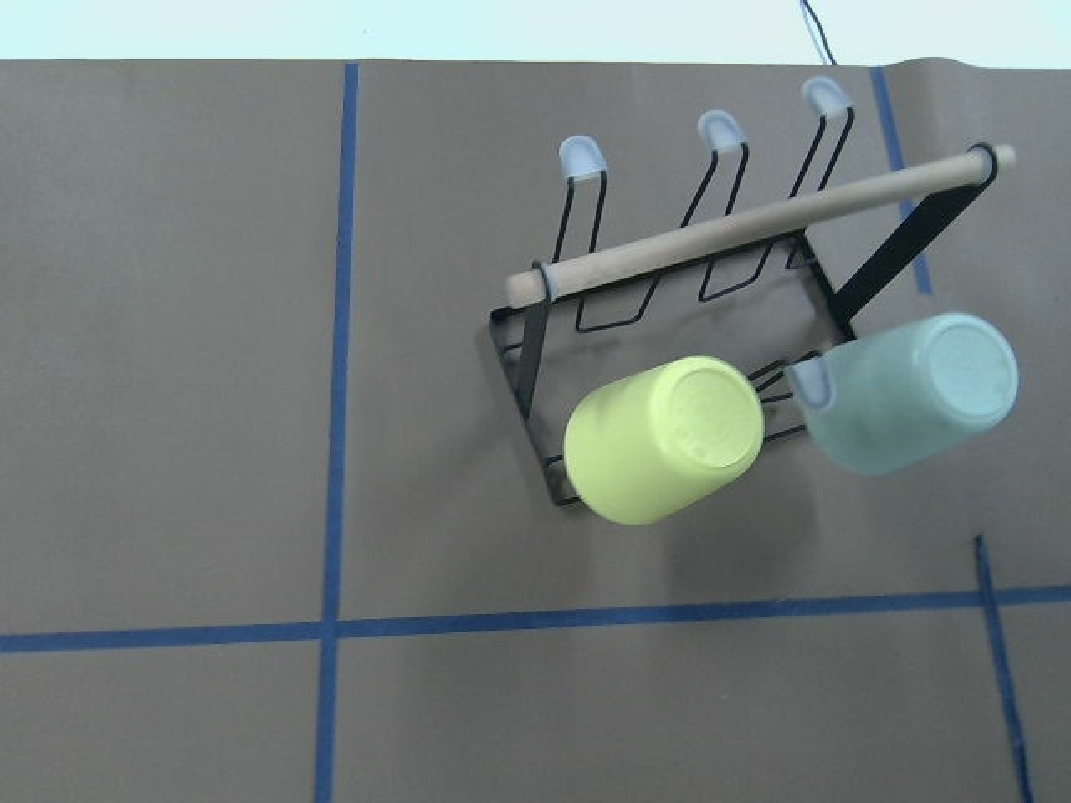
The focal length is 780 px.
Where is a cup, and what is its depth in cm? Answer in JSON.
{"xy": [663, 435], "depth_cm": 32.7}
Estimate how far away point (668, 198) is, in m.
0.553
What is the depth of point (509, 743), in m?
0.436
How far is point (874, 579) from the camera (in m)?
0.480
